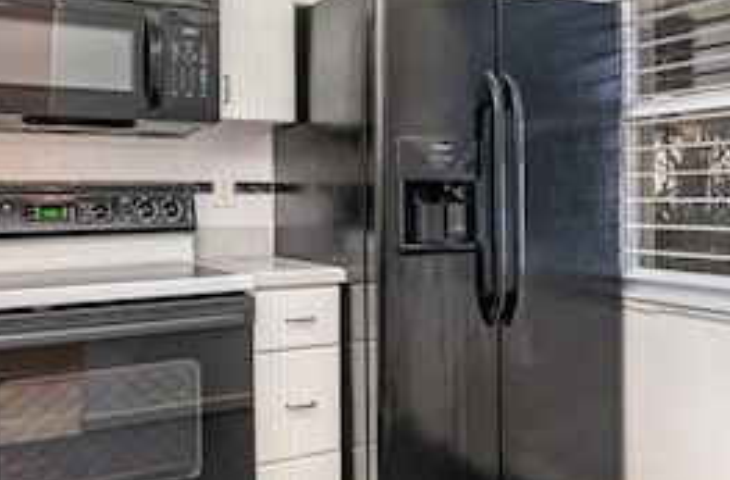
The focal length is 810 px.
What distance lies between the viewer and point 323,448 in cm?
250

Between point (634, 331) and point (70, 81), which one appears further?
point (634, 331)

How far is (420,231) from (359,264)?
0.68ft

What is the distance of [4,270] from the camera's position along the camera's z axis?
2.46 m

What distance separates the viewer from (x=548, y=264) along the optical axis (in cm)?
259

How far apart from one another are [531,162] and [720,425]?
1.01 m

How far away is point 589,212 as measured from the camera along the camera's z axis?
2670 millimetres

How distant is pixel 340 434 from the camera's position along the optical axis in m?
2.52

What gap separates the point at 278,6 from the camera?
271 cm

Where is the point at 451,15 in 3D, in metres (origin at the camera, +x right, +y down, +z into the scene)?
(0.26, -0.68, 2.39)

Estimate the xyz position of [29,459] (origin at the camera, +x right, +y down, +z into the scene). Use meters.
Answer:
(-0.80, 0.53, 2.03)

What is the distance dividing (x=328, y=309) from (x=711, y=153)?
1.31 m

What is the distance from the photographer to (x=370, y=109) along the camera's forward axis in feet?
7.60

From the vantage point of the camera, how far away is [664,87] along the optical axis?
264cm

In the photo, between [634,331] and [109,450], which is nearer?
[109,450]

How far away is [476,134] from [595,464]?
120 cm

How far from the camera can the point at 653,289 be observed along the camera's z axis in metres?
2.68

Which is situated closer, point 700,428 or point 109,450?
point 109,450

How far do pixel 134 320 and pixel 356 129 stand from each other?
2.69 feet

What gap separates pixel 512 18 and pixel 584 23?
0.31 metres

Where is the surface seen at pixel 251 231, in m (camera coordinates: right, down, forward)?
(-0.40, -0.03, 2.95)
